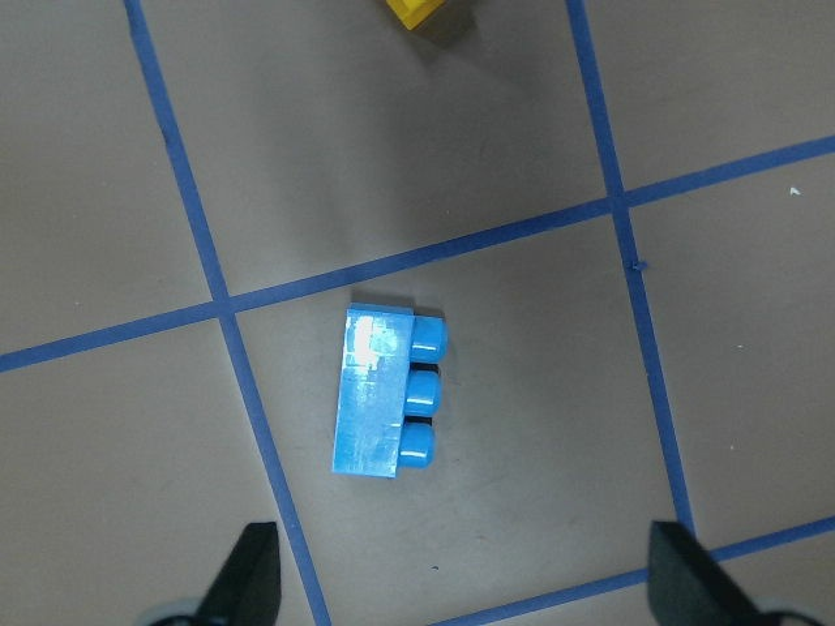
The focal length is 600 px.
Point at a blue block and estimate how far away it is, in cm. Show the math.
Position in the image: (386, 338)
Edge pixels: (382, 477), (398, 308)
Size in pixels = √((398 − 382)² + (477 − 308)²) = 170 px
True size ≈ 9.7 cm
Depth = focal length × true size / size in pixels = 600 × 9.7 / 170 = 34.2 cm
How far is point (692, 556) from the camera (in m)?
0.127
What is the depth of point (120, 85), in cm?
33.6
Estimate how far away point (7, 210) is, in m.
0.344
